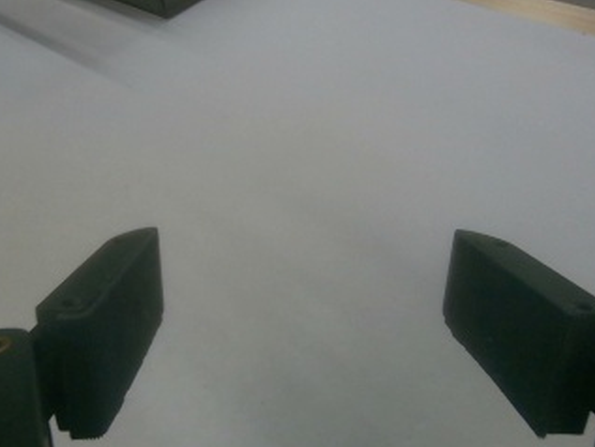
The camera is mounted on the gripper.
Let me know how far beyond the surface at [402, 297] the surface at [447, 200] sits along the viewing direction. around 1.4 in
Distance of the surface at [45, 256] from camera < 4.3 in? no
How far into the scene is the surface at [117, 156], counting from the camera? around 9.4 in
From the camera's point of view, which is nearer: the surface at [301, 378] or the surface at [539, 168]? the surface at [301, 378]
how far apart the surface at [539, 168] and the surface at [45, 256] around 10.7 in
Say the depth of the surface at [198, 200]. around 8.7 in
